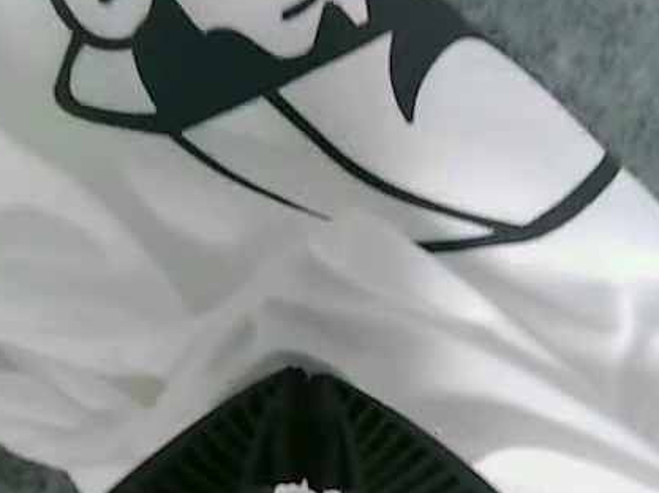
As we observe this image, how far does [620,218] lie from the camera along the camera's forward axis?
14.1 centimetres

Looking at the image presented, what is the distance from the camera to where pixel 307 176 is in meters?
0.15

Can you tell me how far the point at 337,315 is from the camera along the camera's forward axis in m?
0.14

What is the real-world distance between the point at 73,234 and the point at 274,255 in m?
0.04

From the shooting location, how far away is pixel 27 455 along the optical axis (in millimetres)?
139

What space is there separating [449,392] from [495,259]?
2.8 cm

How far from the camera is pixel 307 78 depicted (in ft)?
0.49

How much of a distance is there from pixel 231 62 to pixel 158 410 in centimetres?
7.1

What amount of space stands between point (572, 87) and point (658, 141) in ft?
0.07

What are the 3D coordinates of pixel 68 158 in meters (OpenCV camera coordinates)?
(-0.051, -0.017, 0.146)

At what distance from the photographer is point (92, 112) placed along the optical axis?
0.482 ft

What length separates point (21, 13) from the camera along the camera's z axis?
0.15 m

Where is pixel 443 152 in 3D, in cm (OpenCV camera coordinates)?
(2.3, -1.9, 14.6)

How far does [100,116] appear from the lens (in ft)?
0.48

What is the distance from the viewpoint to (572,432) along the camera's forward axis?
13.3 cm

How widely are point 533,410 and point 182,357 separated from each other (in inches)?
2.69

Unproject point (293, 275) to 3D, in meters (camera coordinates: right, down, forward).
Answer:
(-0.007, 0.006, 0.142)
